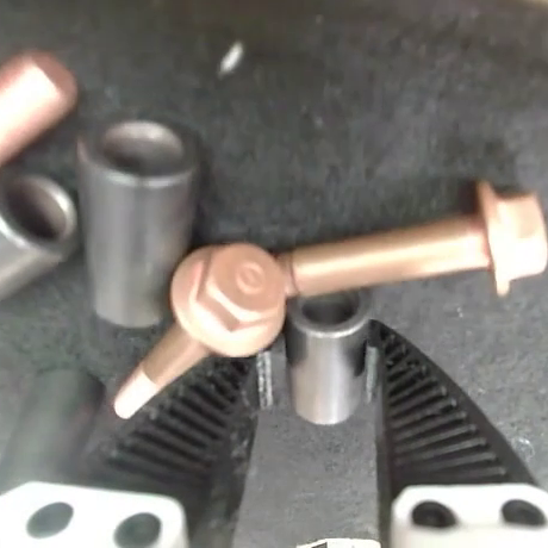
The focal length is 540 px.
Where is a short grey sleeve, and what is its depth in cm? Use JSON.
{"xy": [327, 335], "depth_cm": 11.2}
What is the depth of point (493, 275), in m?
0.11
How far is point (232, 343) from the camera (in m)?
0.10
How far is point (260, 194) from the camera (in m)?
0.11
